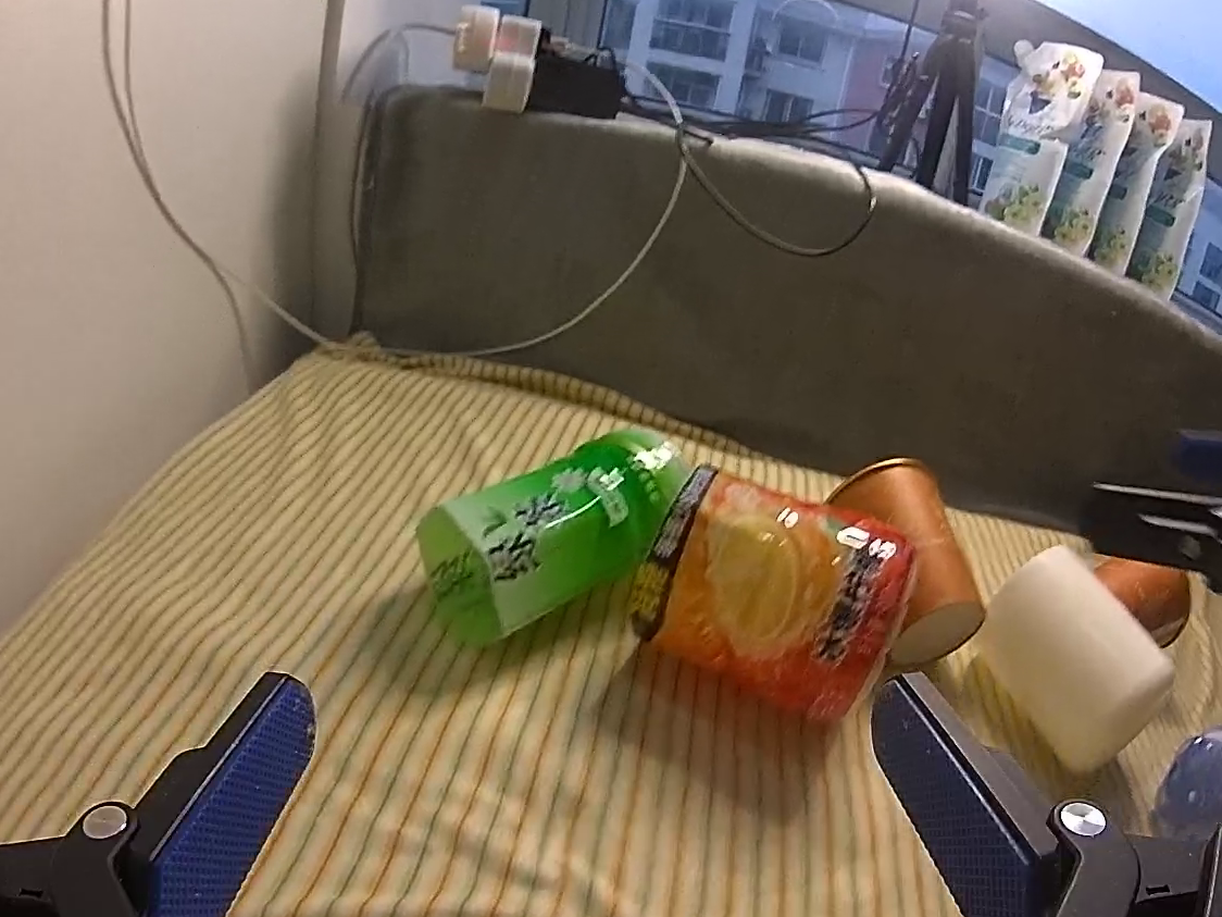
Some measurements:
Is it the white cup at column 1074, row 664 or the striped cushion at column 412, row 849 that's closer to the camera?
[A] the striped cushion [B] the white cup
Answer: A
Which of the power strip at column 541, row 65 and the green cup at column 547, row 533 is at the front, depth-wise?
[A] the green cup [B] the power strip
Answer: A
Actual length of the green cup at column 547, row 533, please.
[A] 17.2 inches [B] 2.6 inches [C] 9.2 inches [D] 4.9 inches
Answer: D
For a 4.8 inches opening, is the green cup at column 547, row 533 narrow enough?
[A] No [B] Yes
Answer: B
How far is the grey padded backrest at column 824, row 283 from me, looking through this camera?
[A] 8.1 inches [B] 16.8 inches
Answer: B
